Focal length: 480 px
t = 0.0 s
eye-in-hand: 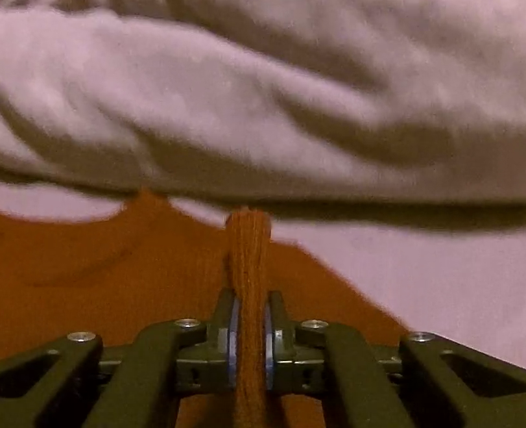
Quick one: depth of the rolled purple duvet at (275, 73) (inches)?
12.4
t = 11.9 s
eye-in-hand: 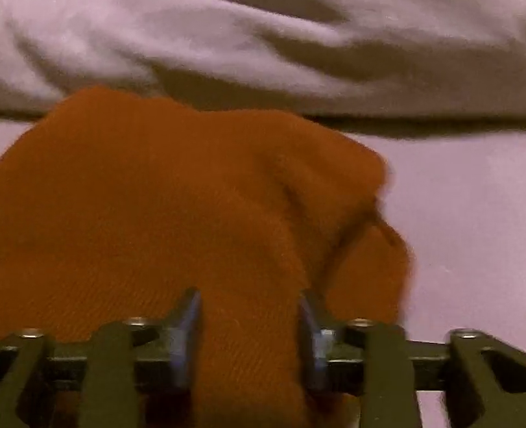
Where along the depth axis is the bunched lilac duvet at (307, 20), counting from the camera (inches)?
14.6
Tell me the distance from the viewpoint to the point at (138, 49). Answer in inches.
15.6
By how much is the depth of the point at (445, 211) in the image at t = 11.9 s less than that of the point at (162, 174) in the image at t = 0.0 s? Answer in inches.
1.9
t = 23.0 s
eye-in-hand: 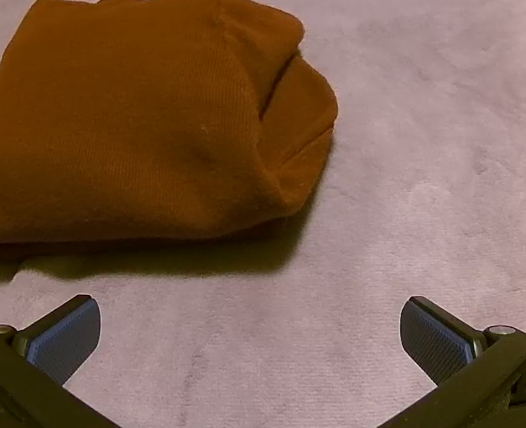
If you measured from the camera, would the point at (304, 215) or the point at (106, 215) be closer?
point at (106, 215)
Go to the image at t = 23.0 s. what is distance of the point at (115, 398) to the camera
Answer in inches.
8.7
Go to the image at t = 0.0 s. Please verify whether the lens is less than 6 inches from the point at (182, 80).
no
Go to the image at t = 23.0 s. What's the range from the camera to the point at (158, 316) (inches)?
9.7
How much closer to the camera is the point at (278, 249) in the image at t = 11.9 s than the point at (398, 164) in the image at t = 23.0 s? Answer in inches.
5.2
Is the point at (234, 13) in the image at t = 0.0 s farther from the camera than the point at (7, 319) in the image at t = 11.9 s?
yes
